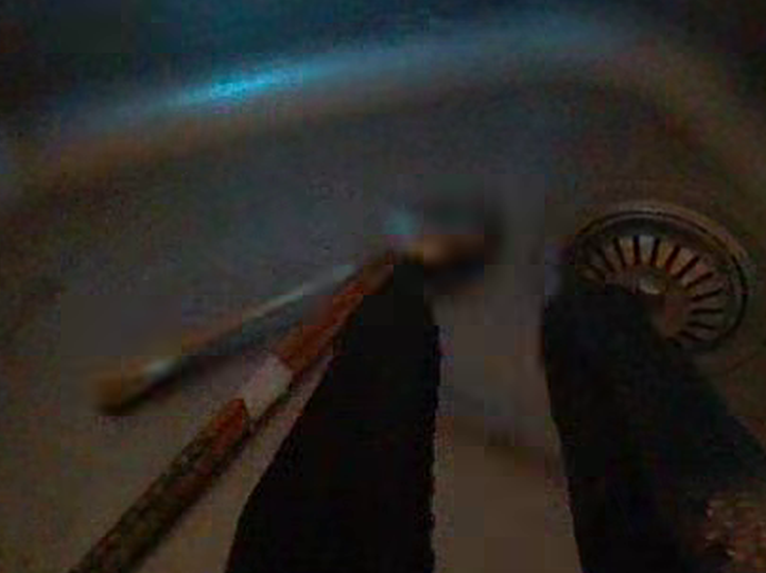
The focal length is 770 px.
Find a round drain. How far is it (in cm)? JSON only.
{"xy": [662, 275], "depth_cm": 35.2}
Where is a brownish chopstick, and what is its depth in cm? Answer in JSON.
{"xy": [169, 494], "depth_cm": 28.3}
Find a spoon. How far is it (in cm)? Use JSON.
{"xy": [226, 339], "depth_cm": 32.2}
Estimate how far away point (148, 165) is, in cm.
36.4
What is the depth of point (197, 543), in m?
0.28
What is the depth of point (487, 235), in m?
0.36
